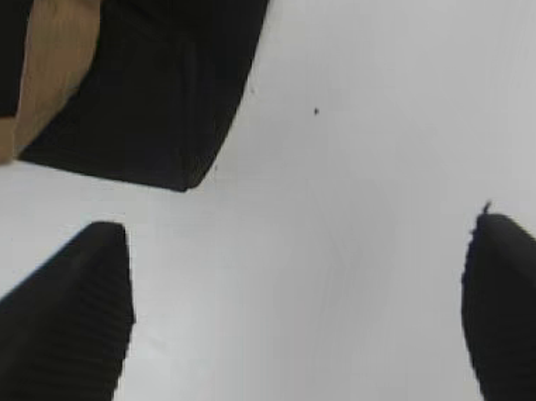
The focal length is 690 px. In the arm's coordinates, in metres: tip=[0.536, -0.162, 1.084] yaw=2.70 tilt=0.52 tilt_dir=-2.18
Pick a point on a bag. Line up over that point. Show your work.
Bag: pixel (66, 2)
Spot straight below the gripper: (243, 215)
Gap right in the picture ≈ -0.071 m
Gap up in the picture ≈ 0.084 m
Picture right, in the arm's axes = (cos(yaw), sin(yaw)) = (cos(2.70), sin(2.70)) = (-0.904, 0.427)
Picture up, in the arm's axes = (-sin(yaw), cos(yaw)) = (-0.427, -0.904)
Move = gap right * picture right + gap up * picture up = -0.071 * (-0.904, 0.427) + 0.084 * (-0.427, -0.904) = (0.028, -0.106) m
Goal = tip + move = (0.536, -0.162) + (0.028, -0.106) = (0.564, -0.268) m
Distance to move = sqrt(0.028^2 + (-0.106)^2) = 0.110 m
Already lined up (within 0.02 m)? 0.110 >= 0.02, so no
